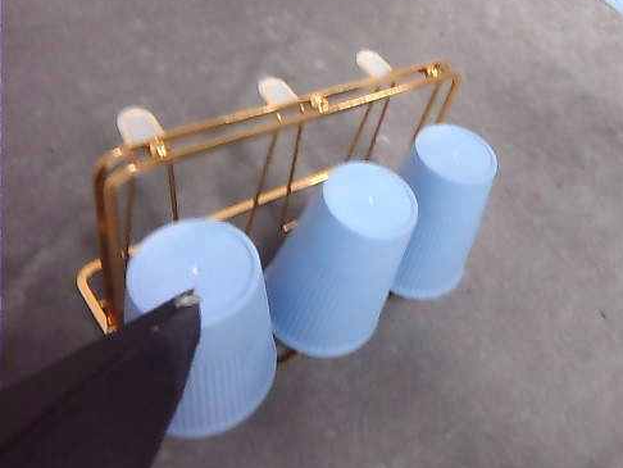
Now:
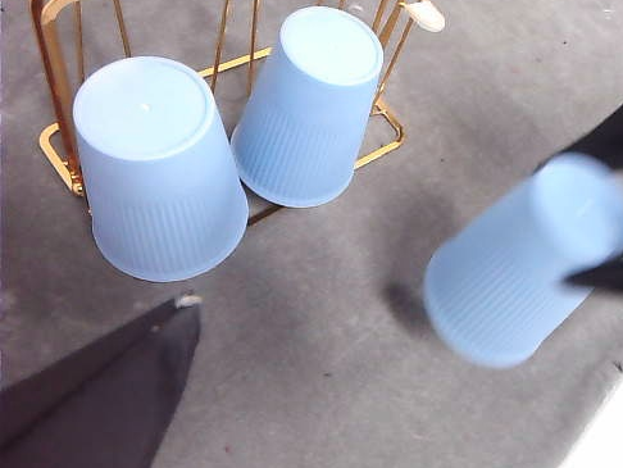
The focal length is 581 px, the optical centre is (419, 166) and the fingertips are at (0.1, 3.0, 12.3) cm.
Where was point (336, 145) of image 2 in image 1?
[370, 293]
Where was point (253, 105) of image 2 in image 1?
[291, 253]
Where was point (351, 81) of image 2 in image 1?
[388, 234]
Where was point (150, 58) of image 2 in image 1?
[201, 220]
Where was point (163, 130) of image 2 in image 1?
[212, 295]
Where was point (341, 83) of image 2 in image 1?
[378, 237]
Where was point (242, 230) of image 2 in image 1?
[271, 379]
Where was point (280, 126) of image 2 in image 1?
[317, 276]
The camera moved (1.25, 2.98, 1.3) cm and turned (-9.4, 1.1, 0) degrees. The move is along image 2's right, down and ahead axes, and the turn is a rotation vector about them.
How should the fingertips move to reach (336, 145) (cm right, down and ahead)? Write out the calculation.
In image 1: (370, 293)
Lens distortion: small
Corrected for the turn = (370, 293) rotated by (9.4, -1.1, 0) degrees = (360, 196)
Parallax in y = 196 - 145 = 51 px
Pixels from centre = 196 - 166 = 30 px
Depth = (focal length * move down - pixels from centre * move ahead) / parallax = (581 * 2.98 - 30 * 1.3) / 51 = (1731.38 - 39) / 51 = 1692.38 / 51 = 33.2 cm
Right of the camera = (x - centre x) * depth / focal length = (336 - 419) * 33.2 / 581 = -4.7 cm
Down from the camera = (y - centre y) * depth / focal length = (145 - 166) * 33.2 / 581 = -1.2 cm
From the fingertips = (right, down, depth) - fingertips = (-4.7, -1.2, 33.2) - (0.1, 3.0, 12.3) = (-4.8, -4.2, 20.9) cm
Would closing now pinch that exact spot? no
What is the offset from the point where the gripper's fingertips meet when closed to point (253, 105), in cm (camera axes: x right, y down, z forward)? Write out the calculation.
In image 1: (291, 253)
Lens distortion: small
Corrected for the turn = (291, 253) rotated by (9.4, -1.1, 0) degrees = (281, 157)
Parallax in y = 157 - 105 = 52 px
Pixels from centre = 157 - 166 = -9 px
Depth = (focal length * move down - pixels from centre * move ahead) / parallax = (581 * 2.98 - (-9) * 1.3) / 52 = (1731.38 - (-11.7)) / 52 = 1743.08 / 52 = 33.5 cm
Right of the camera = (x - centre x) * depth / focal length = (253 - 419) * 33.5 / 581 = -9.6 cm
Down from the camera = (y - centre y) * depth / focal length = (105 - 166) * 33.5 / 581 = -3.5 cm
From the fingertips = (right, down, depth) - fingertips = (-9.6, -3.5, 33.5) - (0.1, 3.0, 12.3) = (-9.7, -6.5, 21.2) cm
Would closing now pinch that exact spot? no
